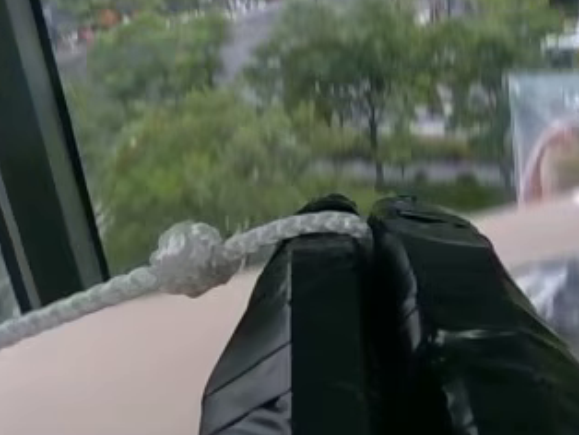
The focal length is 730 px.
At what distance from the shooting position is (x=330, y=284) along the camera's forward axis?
7.3 centimetres

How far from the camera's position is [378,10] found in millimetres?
956

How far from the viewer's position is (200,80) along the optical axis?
3.171ft

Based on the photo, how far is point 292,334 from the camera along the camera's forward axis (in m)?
0.066

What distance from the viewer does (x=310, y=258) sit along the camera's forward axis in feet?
0.255

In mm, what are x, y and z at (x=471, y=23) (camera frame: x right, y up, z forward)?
(246, 265, 967)

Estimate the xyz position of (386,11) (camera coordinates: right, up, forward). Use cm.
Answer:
(13.0, 27.7, 95.7)

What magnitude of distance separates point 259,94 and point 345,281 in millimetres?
929

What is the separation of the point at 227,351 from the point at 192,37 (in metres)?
0.914

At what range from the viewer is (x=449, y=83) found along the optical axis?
0.996 meters

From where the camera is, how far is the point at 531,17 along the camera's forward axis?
966mm

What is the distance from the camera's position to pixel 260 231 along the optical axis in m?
0.088

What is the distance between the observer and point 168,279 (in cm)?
9.3

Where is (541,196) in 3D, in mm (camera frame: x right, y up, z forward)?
(289, 25, 835)
